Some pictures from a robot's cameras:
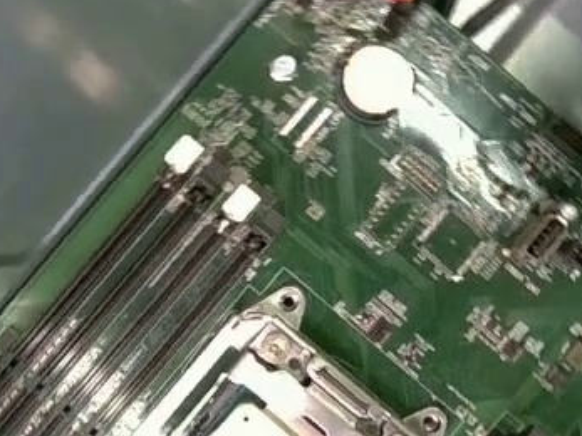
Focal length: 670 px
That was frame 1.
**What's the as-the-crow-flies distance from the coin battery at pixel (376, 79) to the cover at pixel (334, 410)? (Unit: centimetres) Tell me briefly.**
Looks like 9.7cm.

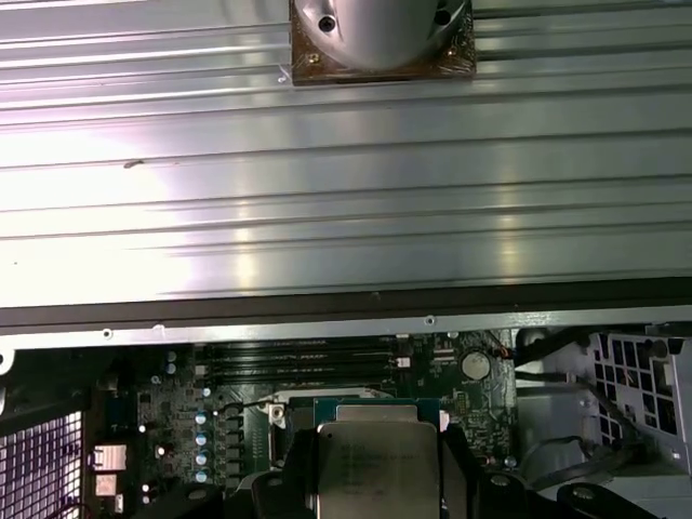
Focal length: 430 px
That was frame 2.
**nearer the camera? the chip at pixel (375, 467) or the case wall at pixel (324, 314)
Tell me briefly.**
I'd say the chip.

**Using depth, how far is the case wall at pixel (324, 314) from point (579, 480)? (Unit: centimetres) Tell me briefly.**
Straight line: 18.9cm.

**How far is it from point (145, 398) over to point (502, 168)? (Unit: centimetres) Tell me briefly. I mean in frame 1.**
About 12.7cm, straight-line.

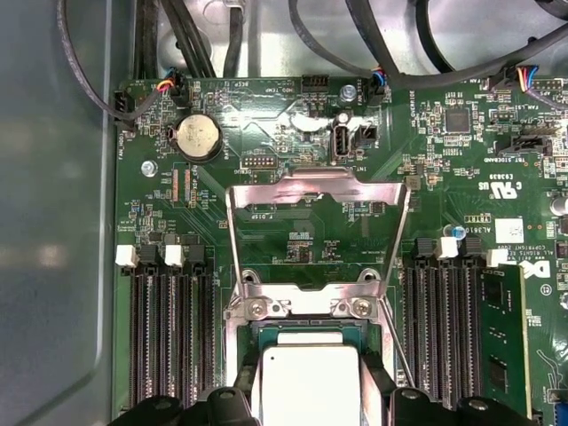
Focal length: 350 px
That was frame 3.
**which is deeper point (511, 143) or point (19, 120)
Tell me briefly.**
Point (511, 143) is deeper.

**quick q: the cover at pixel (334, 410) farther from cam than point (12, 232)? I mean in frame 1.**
Yes

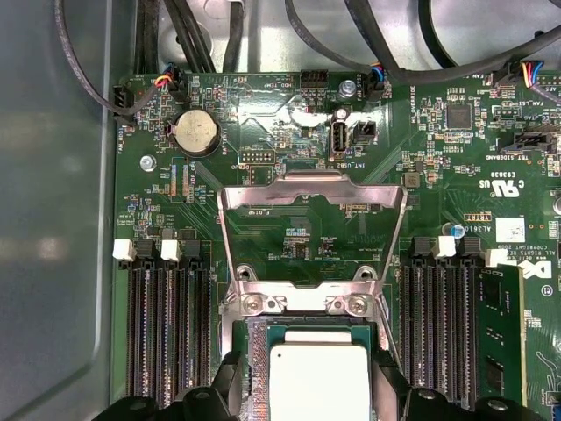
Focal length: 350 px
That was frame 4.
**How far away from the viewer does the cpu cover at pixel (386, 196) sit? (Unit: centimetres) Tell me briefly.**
I'd say 15.9cm.

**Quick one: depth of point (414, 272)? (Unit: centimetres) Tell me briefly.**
Maybe 15.5cm.

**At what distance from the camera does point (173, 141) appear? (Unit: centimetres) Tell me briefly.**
Roughly 16.1cm from the viewpoint.

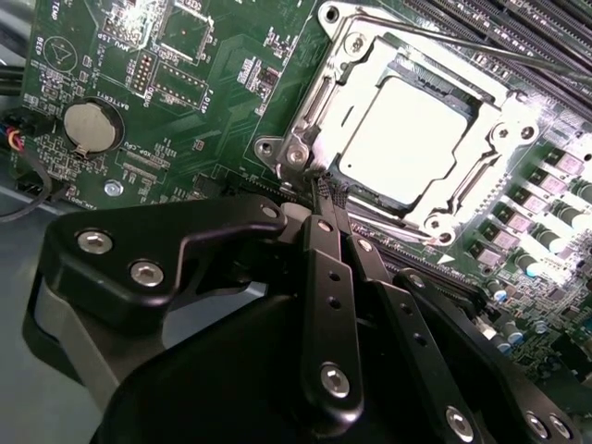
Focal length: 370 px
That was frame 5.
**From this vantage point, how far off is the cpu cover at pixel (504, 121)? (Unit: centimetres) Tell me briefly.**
14.6cm.

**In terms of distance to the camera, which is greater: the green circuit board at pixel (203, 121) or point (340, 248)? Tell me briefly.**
It would be the green circuit board at pixel (203, 121).

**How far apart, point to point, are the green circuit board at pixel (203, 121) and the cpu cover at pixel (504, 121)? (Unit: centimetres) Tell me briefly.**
Around 12.1cm.

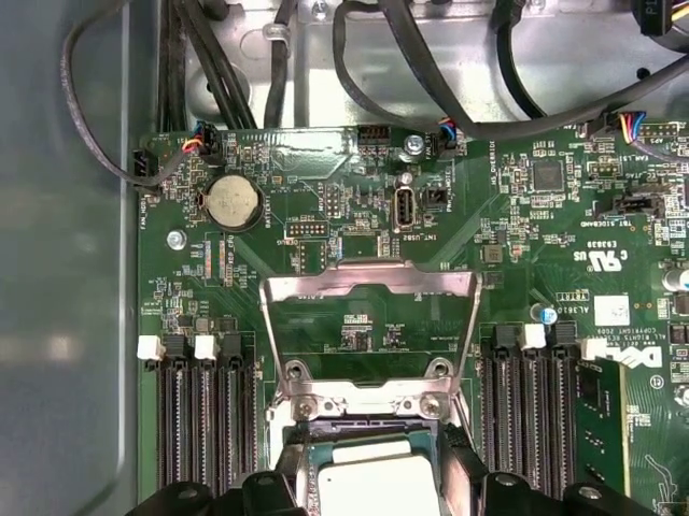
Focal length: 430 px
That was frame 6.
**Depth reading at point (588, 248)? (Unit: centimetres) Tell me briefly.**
It's about 16.4cm away.

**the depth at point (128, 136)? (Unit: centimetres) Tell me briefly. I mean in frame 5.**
About 15.1cm.

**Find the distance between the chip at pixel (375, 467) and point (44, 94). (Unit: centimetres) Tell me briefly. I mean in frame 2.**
Somewhere around 44.4cm.

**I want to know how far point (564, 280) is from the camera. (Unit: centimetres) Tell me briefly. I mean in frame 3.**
Somewhere near 16.2cm.

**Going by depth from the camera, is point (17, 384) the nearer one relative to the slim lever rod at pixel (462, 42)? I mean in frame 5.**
No

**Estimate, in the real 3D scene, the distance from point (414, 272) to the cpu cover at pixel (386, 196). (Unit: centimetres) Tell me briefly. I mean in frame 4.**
roughly 3.6cm

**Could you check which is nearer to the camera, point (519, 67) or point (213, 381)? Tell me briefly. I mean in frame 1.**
Should be point (213, 381).

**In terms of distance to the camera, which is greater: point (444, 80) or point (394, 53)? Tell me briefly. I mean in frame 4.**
The farther one is point (394, 53).

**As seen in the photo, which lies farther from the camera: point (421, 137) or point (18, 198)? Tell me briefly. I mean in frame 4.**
It would be point (421, 137).

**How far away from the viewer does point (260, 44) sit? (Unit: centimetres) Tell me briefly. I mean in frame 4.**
The depth is 18.2cm.

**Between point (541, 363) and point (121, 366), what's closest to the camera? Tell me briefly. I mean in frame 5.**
Pretty sure it's point (121, 366).

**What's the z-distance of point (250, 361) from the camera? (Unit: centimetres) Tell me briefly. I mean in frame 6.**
16.4cm, roughly.

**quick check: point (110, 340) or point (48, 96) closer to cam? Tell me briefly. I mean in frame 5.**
Point (110, 340) sits closer.

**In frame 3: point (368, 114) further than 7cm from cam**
Yes

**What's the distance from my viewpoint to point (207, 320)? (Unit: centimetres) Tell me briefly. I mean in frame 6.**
It's 16.6cm away.

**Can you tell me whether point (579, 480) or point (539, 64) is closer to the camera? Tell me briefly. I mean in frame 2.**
Closer: point (579, 480)

